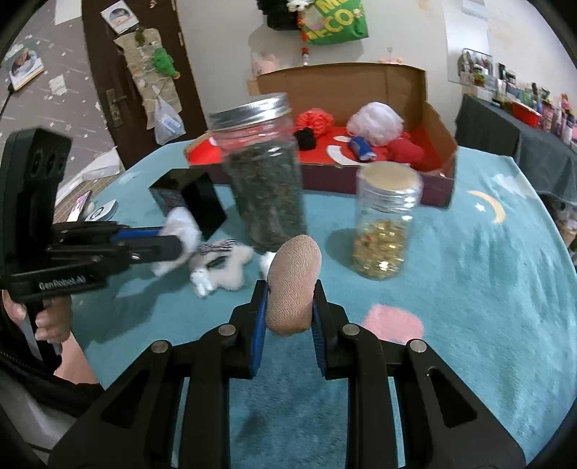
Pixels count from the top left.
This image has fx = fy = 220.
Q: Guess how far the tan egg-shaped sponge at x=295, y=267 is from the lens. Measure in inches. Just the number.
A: 4.1
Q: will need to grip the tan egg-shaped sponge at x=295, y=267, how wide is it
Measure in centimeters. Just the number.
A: 2.3
